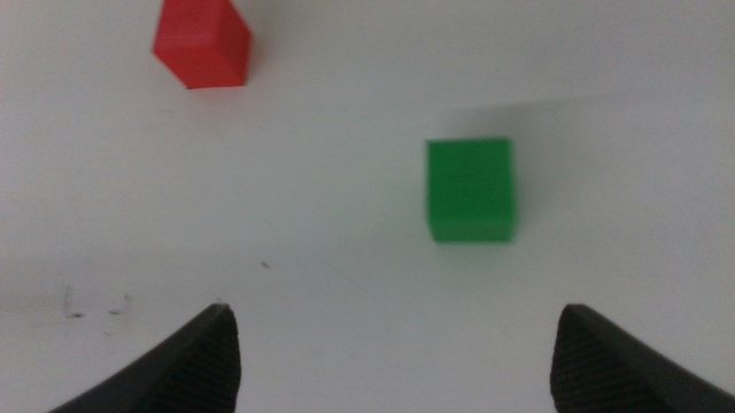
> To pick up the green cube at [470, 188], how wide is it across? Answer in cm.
4.9 centimetres wide.
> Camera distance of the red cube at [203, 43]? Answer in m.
Somewhere near 0.366 metres.
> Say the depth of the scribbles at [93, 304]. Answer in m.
It's roughly 0.375 metres from the lens.
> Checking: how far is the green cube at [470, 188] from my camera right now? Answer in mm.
Depth: 296 millimetres.
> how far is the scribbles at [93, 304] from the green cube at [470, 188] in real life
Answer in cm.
It's about 27.9 centimetres.
